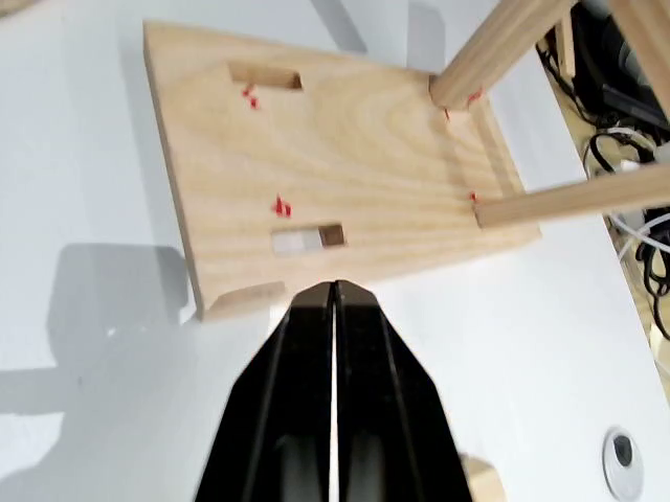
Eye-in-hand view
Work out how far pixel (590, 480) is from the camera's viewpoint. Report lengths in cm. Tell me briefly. Pixel (590, 480) has a depth from the camera of 23.3 cm.
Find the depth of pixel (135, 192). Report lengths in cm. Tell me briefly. Relative to the camera, pixel (135, 192) sits at a depth of 13.9 cm.
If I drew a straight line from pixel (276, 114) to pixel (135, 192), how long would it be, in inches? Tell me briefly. A string stretched from pixel (276, 114) to pixel (135, 192) would measure 3.0 in.
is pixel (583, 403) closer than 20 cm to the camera no
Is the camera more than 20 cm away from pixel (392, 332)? no
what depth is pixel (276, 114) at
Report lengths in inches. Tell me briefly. Looking through the camera, pixel (276, 114) is about 6.2 in away.
